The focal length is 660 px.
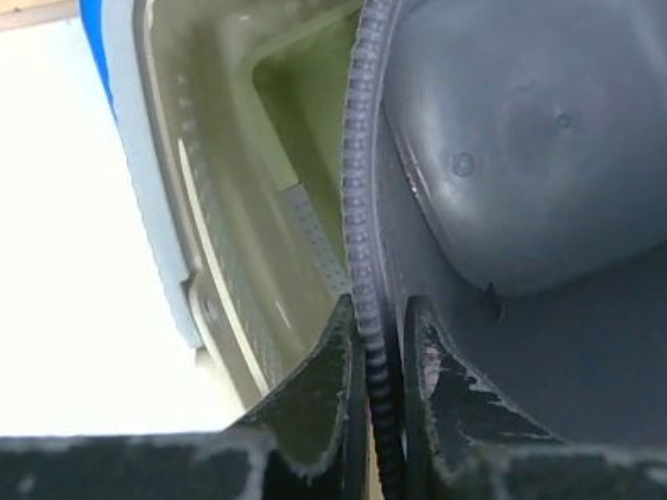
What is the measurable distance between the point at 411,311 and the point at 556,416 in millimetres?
186

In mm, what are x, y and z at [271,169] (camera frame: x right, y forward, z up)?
(-29, 310, 38)

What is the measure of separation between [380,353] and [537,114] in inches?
12.19

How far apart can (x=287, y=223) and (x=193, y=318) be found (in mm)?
110

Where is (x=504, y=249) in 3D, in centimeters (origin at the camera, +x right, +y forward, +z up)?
(10.7, 40.4, 0.1)

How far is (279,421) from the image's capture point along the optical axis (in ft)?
0.267

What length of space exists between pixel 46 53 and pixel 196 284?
0.243 m

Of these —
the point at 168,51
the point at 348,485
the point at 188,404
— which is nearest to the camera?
the point at 348,485

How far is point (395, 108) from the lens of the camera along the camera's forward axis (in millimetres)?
382

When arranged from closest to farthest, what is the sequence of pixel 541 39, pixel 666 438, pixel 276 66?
1. pixel 666 438
2. pixel 276 66
3. pixel 541 39

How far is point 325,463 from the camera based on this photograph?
2.45 inches

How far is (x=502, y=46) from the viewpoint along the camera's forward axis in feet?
1.230

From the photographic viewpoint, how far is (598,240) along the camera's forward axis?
1.319 feet

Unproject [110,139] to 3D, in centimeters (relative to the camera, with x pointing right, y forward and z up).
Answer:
(-13.0, 39.9, 6.6)

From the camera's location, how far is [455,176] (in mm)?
393

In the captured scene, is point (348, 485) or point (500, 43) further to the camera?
point (500, 43)

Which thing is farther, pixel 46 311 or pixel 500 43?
pixel 46 311

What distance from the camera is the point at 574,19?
1.208 ft

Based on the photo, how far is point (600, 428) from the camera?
26.9 centimetres

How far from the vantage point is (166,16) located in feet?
0.680

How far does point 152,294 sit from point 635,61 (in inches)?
12.89

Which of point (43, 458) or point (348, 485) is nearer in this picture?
point (43, 458)

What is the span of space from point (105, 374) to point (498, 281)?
0.253 metres
